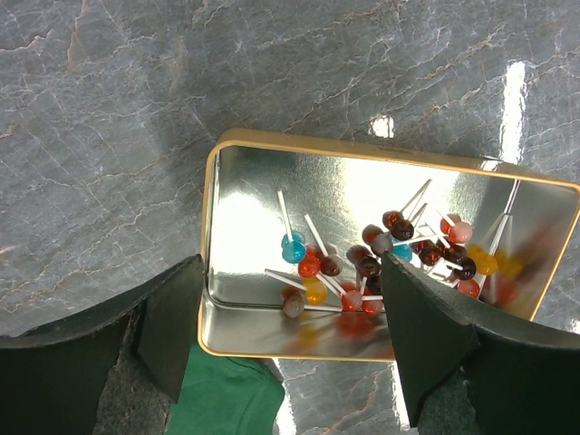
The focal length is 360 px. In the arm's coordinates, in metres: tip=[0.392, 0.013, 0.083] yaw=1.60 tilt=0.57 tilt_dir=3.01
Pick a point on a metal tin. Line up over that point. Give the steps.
Metal tin: at (345, 183)
Spot straight below the gripper: (281, 212)
Offset right in the picture ≈ 0.040 m
Offset up in the picture ≈ 0.017 m
Picture right, in the arm's axes = (cos(yaw), sin(yaw)) = (cos(1.60), sin(1.60)) = (-0.029, 1.000)
Picture up, in the arm's axes = (-sin(yaw), cos(yaw)) = (-1.000, -0.029)
Move = offset right × picture right + offset up × picture up = 0.040 × (-0.029, 1.000) + 0.017 × (-1.000, -0.029) = (-0.018, 0.040) m
Goal = tip + move = (0.392, 0.013) + (-0.018, 0.040) = (0.374, 0.053) m
Distance to move = √((-0.018)² + 0.040²) = 0.044 m
Lined up already (within 0.02 m)? 0.044 ≥ 0.02, so no
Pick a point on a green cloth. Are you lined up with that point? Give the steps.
Green cloth: at (232, 396)
Spot straight below the gripper: (281, 212)
Offset right in the picture ≈ -0.035 m
Offset up in the picture ≈ -0.119 m
Picture right, in the arm's axes = (cos(yaw), sin(yaw)) = (cos(1.60), sin(1.60)) = (-0.029, 1.000)
Picture up, in the arm's axes = (-sin(yaw), cos(yaw)) = (-1.000, -0.029)
Move = offset right × picture right + offset up × picture up = -0.035 × (-0.029, 1.000) + (-0.119) × (-1.000, -0.029) = (0.120, -0.032) m
Goal = tip + move = (0.392, 0.013) + (0.120, -0.032) = (0.512, -0.019) m
Distance to move = √(0.120² + (-0.032)²) = 0.124 m
Lined up (within 0.02 m)? 0.124 ≥ 0.02, so no
